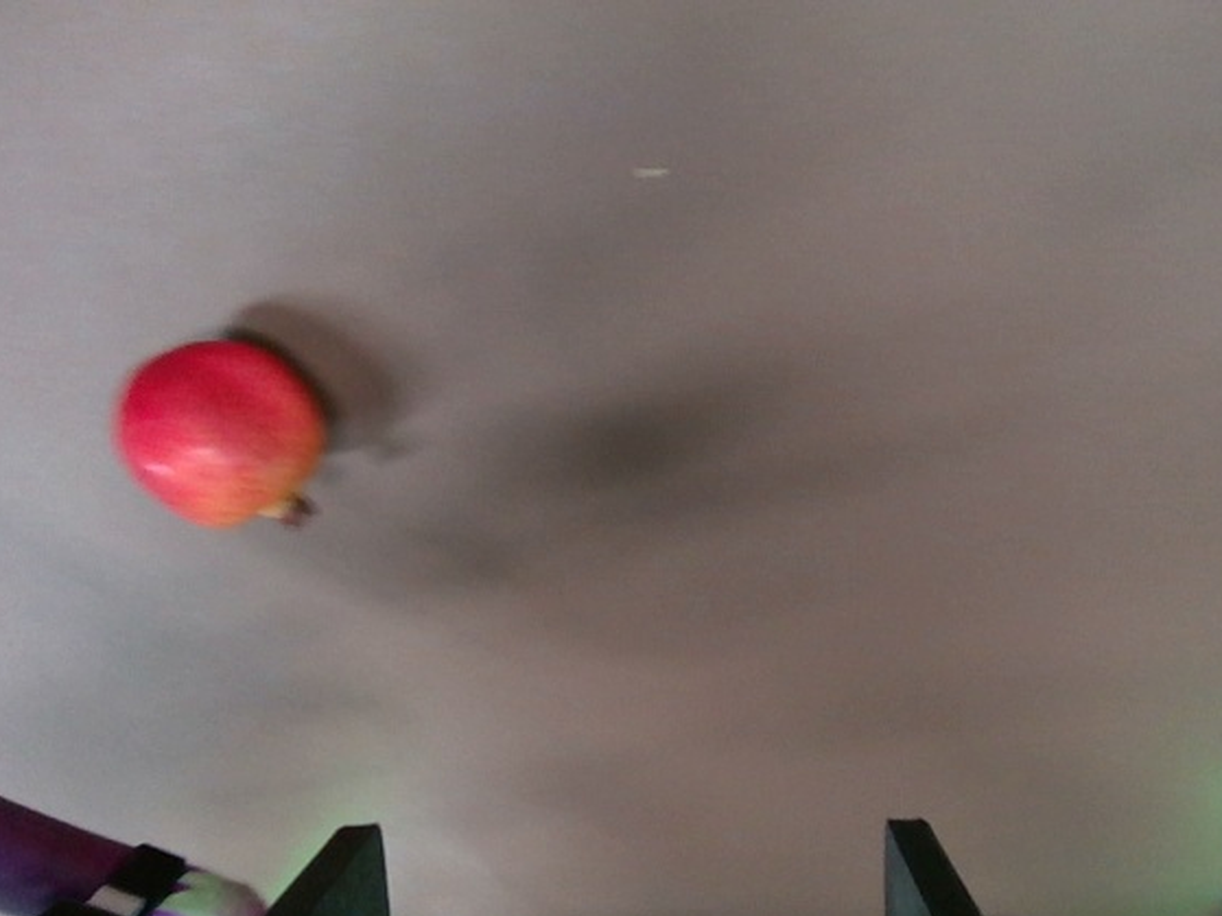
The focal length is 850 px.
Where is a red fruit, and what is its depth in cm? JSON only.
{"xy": [221, 431], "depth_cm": 33.0}
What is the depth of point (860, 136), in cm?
27.2
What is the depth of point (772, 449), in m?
0.361
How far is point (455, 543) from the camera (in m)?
0.429
